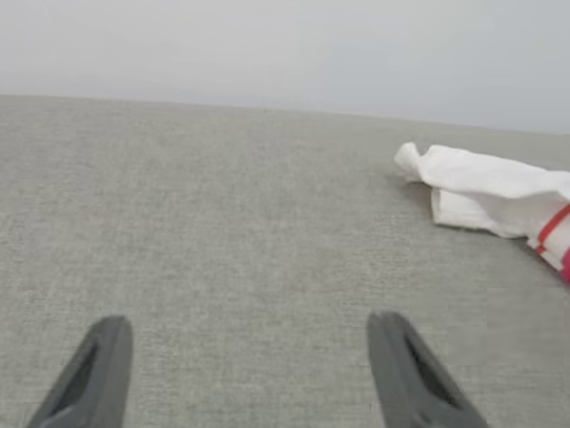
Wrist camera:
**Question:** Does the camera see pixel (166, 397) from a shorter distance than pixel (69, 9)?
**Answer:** yep

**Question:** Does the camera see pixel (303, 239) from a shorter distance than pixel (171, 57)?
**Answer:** yep

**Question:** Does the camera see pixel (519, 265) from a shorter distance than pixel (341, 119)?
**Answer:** yep

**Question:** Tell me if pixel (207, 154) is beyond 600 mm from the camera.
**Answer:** nope

